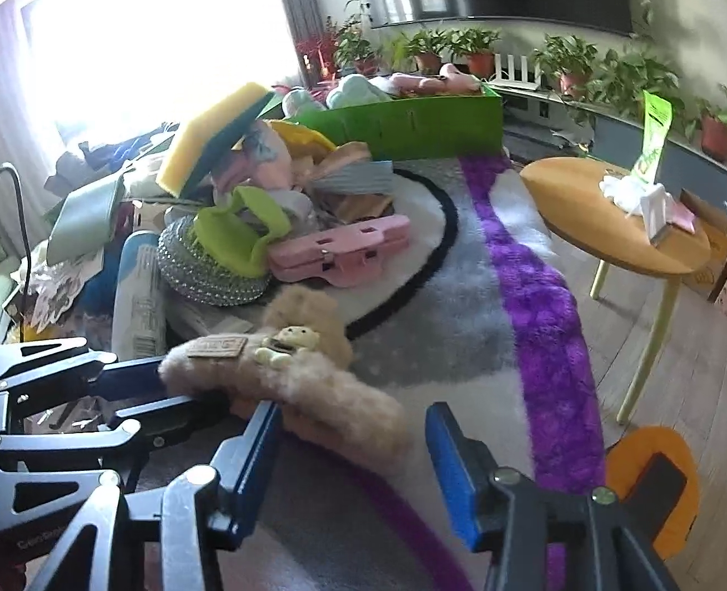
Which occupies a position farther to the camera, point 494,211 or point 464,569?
point 494,211

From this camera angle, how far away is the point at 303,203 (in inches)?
8.74

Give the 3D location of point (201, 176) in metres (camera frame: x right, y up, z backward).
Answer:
(-0.119, 0.091, -0.224)

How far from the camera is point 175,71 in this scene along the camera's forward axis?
6.288 feet

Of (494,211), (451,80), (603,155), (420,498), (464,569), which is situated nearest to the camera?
(464,569)

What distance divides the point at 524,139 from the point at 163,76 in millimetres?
2506

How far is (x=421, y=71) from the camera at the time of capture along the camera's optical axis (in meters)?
1.547

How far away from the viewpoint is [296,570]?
0.095m

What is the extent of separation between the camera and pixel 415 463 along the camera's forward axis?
12.3 centimetres

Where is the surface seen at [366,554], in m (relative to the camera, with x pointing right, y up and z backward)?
(0.002, -0.093, -0.098)

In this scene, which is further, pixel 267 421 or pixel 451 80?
pixel 451 80

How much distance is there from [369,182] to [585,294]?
86.7cm

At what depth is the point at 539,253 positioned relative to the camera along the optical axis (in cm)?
19.9

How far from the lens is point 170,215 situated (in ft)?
0.689

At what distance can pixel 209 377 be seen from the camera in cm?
12.6

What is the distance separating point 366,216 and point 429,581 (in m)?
0.239

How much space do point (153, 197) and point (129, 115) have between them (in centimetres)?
265.4

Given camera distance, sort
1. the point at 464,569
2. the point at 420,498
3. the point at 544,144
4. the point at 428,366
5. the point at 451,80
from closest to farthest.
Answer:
the point at 464,569 < the point at 420,498 < the point at 428,366 < the point at 451,80 < the point at 544,144

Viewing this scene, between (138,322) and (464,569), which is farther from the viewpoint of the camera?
(138,322)

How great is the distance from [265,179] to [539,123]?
173.5 centimetres

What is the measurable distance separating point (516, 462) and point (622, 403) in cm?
67.3

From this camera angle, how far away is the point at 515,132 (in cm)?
135.6

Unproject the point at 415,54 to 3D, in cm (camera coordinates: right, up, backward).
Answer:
(28.5, 130.0, -149.0)
